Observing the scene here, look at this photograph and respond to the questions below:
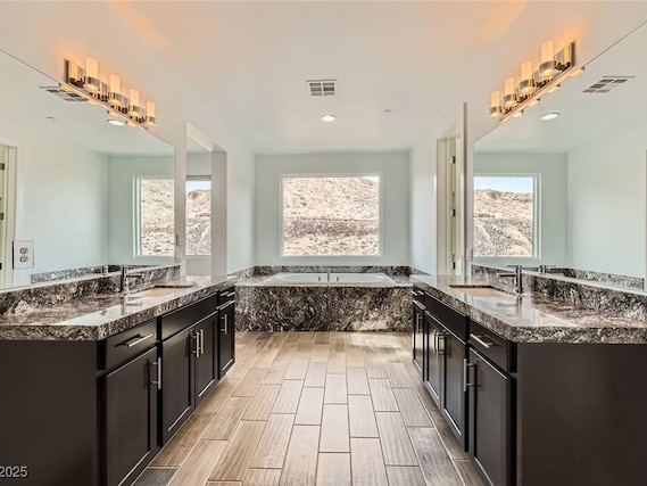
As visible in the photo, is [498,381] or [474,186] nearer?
[498,381]

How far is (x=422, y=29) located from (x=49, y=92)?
2.18 metres

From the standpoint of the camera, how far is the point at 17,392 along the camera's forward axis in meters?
1.57

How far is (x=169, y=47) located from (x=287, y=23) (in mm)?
906

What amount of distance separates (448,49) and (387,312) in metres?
3.06

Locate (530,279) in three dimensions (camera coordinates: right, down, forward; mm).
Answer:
(1276, 224, 2532)

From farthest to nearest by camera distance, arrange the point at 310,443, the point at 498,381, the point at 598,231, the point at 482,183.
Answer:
1. the point at 482,183
2. the point at 310,443
3. the point at 598,231
4. the point at 498,381

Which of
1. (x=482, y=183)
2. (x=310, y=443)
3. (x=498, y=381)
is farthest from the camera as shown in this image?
(x=482, y=183)

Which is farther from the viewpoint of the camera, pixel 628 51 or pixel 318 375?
pixel 318 375

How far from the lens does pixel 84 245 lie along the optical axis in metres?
2.35

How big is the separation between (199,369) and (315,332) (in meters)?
2.49

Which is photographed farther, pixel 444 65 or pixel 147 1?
pixel 444 65

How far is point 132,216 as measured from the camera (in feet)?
9.12

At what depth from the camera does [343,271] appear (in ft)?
21.0

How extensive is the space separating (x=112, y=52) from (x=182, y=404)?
2142 millimetres

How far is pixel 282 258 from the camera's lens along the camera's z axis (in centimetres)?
647

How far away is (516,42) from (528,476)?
2.45 m

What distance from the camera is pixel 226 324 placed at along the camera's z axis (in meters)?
3.27

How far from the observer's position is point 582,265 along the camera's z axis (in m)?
2.02

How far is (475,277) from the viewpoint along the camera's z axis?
332 centimetres

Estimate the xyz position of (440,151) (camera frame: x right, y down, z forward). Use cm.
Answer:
(129, -100, 455)

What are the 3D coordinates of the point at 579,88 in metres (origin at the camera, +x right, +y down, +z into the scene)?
(1.25, -0.76, 2.01)

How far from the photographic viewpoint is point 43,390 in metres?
1.56
